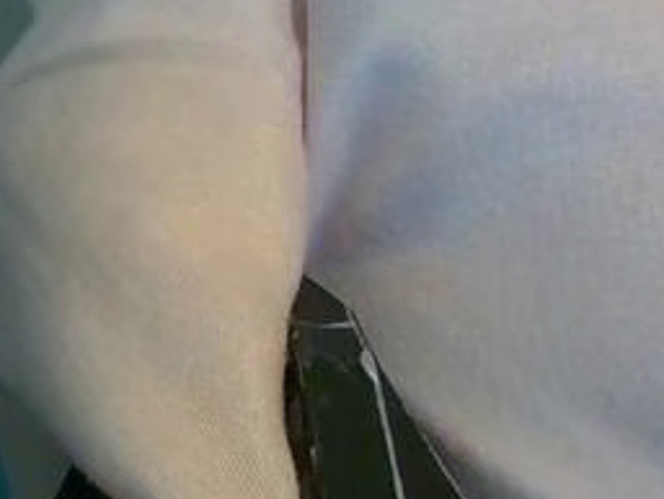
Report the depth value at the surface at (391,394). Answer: Approx. 3.4 in
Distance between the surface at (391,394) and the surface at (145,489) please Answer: Approx. 0.9 in
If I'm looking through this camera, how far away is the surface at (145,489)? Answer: Approx. 2.8 in
